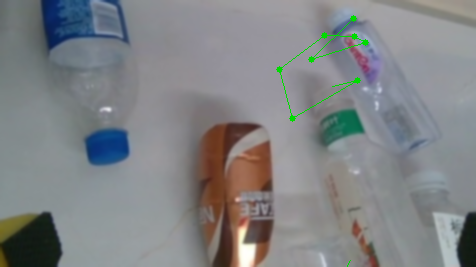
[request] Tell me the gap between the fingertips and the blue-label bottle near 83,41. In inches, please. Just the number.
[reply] 10.5
